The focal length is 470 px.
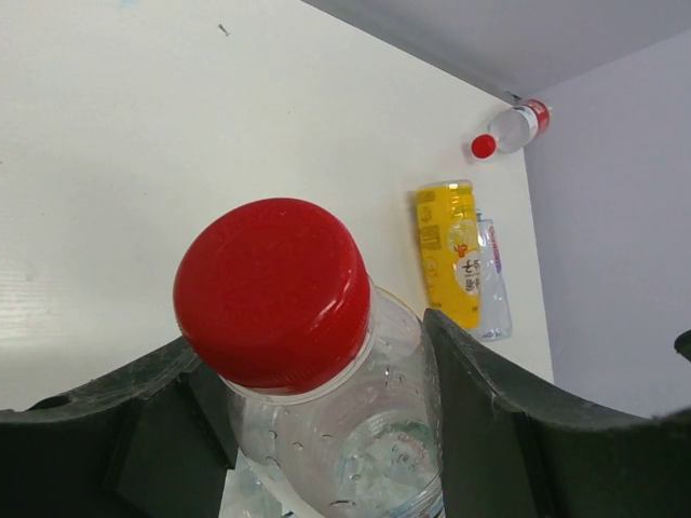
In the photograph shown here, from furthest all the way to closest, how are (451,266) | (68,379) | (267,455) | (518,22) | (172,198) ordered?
(518,22), (451,266), (172,198), (68,379), (267,455)

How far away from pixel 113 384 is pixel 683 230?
804mm

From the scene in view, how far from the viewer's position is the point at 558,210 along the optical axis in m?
0.805

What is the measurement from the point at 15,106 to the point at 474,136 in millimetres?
575

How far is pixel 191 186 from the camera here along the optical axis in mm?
387

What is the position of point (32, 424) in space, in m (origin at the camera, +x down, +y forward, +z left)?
(0.017, 0.049, 0.033)

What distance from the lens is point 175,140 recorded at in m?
0.383

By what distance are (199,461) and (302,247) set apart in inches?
1.98

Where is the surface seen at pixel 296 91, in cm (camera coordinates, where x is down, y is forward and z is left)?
(-17.1, 47.8, 5.0)

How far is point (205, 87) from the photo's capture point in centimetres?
41.0

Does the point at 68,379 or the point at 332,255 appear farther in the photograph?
the point at 68,379

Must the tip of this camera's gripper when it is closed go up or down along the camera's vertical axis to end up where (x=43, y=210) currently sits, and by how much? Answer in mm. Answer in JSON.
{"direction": "up", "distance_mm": 50}

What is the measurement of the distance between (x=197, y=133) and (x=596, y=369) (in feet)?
2.308

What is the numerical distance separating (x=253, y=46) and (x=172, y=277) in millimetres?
239

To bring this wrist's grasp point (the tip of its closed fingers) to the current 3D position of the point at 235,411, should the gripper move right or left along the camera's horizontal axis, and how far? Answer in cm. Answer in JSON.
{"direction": "left", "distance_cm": 2.5}

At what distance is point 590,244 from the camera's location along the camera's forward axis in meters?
0.767

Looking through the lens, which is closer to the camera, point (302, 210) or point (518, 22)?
point (302, 210)

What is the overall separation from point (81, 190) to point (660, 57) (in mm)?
810

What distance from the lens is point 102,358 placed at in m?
0.322

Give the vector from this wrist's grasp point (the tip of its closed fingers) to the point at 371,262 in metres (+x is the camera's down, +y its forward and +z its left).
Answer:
(-0.014, 0.365, -0.031)

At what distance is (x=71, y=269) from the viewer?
1.046ft

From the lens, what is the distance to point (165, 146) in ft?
1.237

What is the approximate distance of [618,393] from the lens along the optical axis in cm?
72.9

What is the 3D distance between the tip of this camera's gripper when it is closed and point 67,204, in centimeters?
26.3

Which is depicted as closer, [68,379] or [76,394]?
[76,394]

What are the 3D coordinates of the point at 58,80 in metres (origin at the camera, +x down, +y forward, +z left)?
(-0.126, 0.332, 0.203)

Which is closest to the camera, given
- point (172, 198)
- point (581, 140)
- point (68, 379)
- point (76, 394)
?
point (76, 394)
